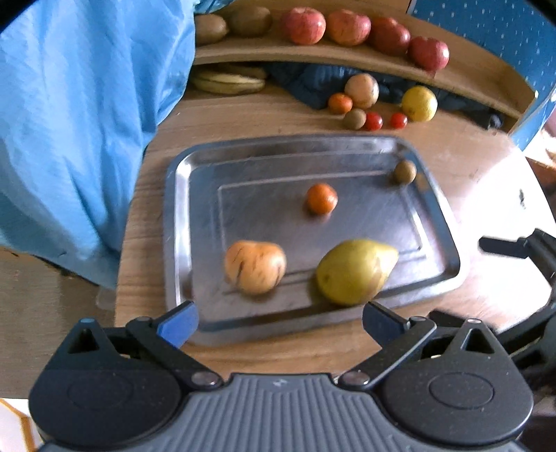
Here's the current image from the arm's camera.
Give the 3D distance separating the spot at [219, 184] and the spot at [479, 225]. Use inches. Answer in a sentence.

The distance from the spot at [219, 184] to the spot at [479, 225] is 13.3 inches.

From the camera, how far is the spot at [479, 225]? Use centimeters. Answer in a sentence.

The depth of the spot at [479, 225] is 27.2 centimeters.

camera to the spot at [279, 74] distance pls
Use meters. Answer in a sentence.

The spot at [279, 74] sits 0.323 meters from the camera.

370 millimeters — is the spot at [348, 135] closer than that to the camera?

yes

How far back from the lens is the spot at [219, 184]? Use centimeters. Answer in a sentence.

Along the camera's viewing axis, the spot at [219, 184] is 26.6 centimeters out.

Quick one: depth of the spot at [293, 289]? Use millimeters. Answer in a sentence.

Along the camera's viewing axis, the spot at [293, 289] is 230 millimeters out.

